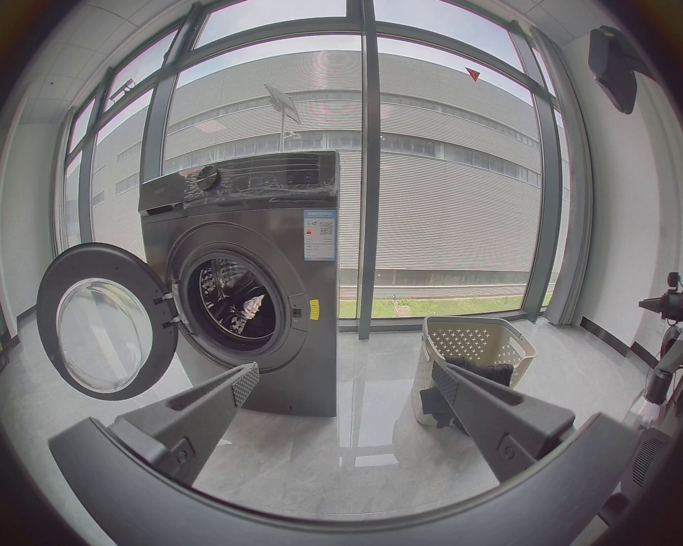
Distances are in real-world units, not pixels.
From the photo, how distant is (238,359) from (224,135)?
1.242 meters

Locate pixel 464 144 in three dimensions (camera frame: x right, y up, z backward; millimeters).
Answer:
(770, 804, -872)

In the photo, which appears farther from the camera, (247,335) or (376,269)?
(376,269)

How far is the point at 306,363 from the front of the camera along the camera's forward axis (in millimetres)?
497

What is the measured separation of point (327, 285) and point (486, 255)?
1.265m

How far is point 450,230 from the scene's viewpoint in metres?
1.046

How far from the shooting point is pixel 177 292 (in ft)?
1.447

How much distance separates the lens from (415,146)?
895 millimetres

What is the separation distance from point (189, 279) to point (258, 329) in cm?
25.7

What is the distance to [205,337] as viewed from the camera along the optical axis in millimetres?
486

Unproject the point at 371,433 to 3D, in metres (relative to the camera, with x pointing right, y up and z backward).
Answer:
(0.110, -0.579, -0.530)

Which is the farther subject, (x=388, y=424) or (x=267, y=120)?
(x=267, y=120)

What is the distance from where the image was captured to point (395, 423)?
563 millimetres

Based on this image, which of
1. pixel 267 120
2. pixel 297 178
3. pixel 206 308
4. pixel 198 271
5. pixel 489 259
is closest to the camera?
pixel 297 178

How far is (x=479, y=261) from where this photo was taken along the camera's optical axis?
1110 millimetres

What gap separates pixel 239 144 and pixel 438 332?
1433 mm

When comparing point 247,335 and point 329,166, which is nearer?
point 329,166

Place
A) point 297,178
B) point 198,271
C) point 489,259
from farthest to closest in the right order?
point 489,259, point 198,271, point 297,178

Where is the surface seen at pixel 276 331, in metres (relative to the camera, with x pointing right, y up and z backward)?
(-0.174, -0.159, -0.471)

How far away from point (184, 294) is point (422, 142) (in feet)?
4.327

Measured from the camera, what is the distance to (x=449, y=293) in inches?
46.41

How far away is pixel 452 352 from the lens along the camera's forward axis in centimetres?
67.9

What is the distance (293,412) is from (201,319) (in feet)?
1.517
